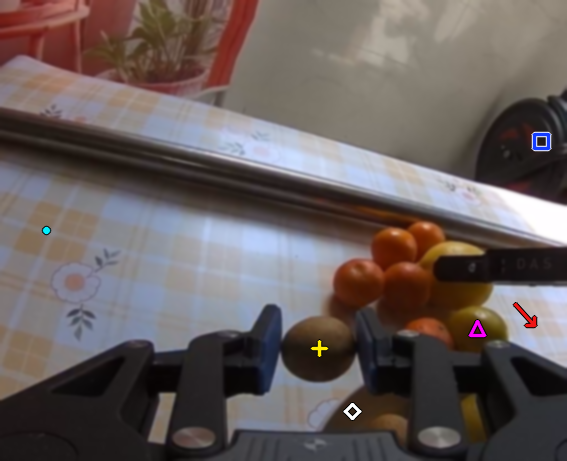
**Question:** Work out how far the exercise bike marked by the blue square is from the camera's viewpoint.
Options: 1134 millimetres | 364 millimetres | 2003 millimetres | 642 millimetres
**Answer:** 1134 millimetres

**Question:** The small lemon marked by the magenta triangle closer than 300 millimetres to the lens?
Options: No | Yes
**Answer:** Yes

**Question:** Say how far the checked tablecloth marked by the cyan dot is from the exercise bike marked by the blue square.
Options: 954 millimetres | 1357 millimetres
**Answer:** 1357 millimetres

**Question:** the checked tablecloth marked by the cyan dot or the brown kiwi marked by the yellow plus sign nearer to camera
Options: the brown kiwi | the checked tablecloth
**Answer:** the brown kiwi

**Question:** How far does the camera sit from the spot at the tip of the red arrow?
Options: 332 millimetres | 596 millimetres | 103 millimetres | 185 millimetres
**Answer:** 332 millimetres

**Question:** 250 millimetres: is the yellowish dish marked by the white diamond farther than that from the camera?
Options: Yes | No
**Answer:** No

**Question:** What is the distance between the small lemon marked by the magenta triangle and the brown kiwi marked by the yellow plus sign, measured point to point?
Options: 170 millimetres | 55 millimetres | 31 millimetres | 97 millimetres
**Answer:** 170 millimetres

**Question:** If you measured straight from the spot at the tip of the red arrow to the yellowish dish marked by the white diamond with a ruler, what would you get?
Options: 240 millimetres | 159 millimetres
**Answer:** 240 millimetres

